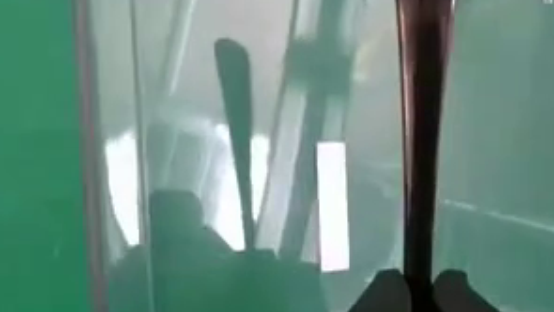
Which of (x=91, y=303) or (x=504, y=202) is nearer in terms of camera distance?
(x=91, y=303)

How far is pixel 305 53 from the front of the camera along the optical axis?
201mm

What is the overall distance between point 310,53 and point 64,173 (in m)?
0.083

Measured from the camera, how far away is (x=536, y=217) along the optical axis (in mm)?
213

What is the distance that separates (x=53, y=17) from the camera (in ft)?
0.613

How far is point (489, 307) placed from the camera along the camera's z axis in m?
0.083

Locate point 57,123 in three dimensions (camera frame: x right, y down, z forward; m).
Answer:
(-0.061, -0.009, 0.183)

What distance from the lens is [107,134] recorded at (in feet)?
0.605

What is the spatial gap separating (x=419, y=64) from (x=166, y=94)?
0.353 ft

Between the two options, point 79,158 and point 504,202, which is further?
point 504,202

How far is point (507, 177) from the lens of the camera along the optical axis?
21.2 centimetres

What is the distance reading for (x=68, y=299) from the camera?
0.580 feet

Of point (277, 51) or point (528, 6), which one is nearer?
point (277, 51)

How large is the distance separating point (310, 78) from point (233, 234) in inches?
2.21

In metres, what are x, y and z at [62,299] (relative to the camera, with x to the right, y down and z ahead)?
(-0.059, 0.040, 0.177)

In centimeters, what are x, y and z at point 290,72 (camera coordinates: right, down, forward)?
(0.5, -2.7, 19.9)

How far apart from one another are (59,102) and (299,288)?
0.089 metres

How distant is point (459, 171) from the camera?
8.12 inches

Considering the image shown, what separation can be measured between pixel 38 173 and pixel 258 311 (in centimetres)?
7.4

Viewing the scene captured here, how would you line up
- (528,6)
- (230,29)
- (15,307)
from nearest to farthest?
(15,307) → (230,29) → (528,6)

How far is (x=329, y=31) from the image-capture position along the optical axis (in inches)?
8.04

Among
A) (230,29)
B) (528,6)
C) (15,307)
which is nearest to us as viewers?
(15,307)

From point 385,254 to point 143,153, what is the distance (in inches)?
3.25
